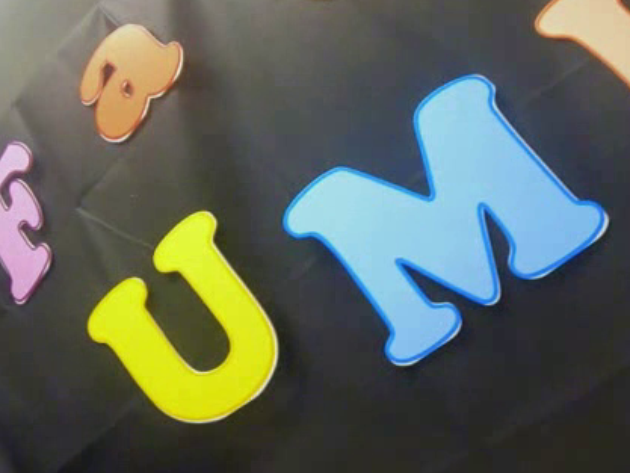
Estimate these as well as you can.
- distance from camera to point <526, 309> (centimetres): 55.0
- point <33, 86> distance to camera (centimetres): 87.0
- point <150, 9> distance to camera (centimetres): 79.3
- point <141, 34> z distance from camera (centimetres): 78.8
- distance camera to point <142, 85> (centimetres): 76.8
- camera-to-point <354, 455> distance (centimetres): 60.5
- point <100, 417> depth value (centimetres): 73.7
